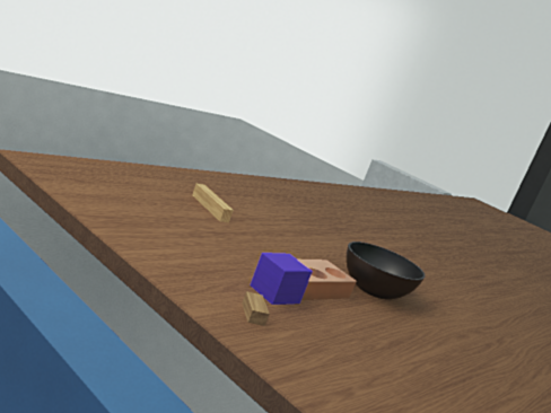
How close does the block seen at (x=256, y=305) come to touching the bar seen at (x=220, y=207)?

Approx. 0.296 metres.

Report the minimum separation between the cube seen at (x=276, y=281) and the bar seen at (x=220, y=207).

Approx. 0.223 metres.

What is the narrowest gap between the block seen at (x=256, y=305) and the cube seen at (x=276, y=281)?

Approx. 0.026 metres.

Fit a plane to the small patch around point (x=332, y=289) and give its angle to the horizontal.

Approx. 90 degrees.

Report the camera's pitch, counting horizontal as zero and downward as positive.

Approx. 14 degrees.

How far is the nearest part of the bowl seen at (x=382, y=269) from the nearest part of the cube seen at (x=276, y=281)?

Approx. 0.131 metres.

